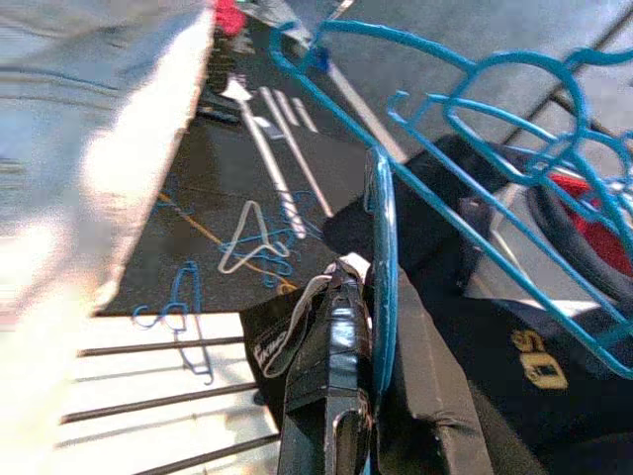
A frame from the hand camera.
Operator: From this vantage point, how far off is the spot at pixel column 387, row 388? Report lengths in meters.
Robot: Looks like 0.065 m.
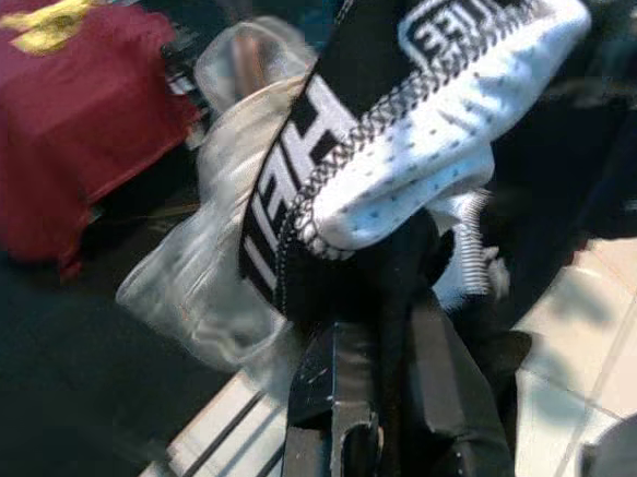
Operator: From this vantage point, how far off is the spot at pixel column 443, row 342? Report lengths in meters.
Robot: Looks like 0.068 m.
